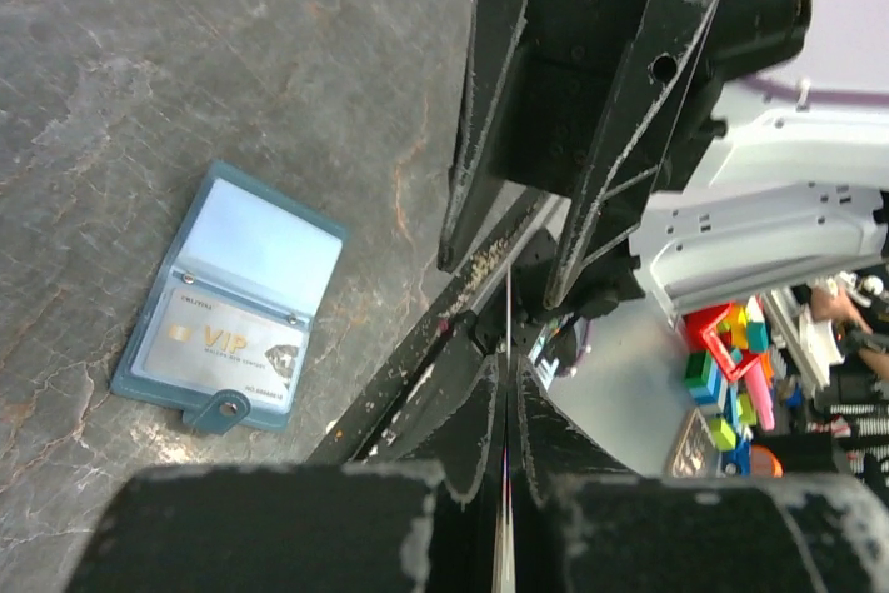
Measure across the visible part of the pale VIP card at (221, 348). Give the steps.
Real size ≈ 8.5 cm
Opposite edges: (158, 327), (294, 373)
Size in the image = sqrt((294 - 158)^2 + (373 - 327)^2) = 144 px
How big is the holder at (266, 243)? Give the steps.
Real size ≈ 16.2 cm
Opposite edges: (187, 424), (289, 198)
Size in the image = sqrt((289 - 187)^2 + (424 - 198)^2) = 248 px
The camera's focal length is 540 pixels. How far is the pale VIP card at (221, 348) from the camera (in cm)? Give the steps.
Depth = focal length * real size / size in the image = 540 * 8.5 / 144 = 31.9 cm
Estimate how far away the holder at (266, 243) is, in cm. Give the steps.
Depth = focal length * real size / size in the image = 540 * 16.2 / 248 = 35.3 cm
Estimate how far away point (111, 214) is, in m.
0.322
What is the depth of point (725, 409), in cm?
85.8
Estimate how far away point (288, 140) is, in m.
0.427
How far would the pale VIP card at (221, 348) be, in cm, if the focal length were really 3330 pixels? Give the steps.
Depth = focal length * real size / size in the image = 3330 * 8.5 / 144 = 196.6 cm
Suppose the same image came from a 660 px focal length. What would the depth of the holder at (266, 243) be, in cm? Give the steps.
Depth = focal length * real size / size in the image = 660 * 16.2 / 248 = 43.1 cm
